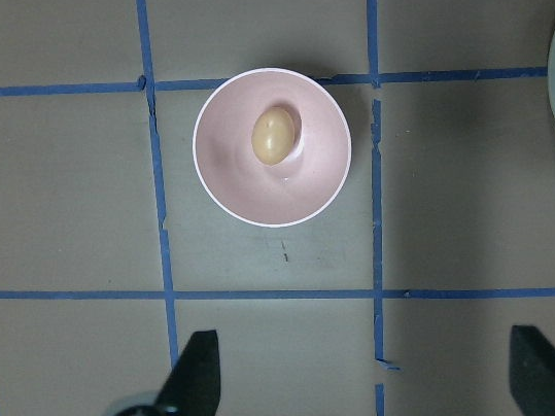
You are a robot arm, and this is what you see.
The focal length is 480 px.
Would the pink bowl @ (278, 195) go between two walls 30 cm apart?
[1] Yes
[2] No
[1]
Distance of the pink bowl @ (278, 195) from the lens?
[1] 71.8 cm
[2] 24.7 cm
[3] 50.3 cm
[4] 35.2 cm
[3]
